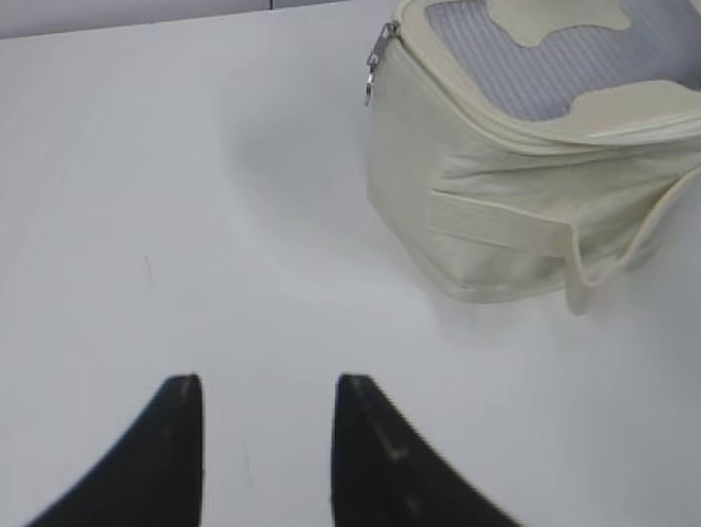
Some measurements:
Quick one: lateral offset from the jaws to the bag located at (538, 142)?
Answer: 13.7 cm right
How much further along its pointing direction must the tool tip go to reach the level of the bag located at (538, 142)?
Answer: 24.2 cm
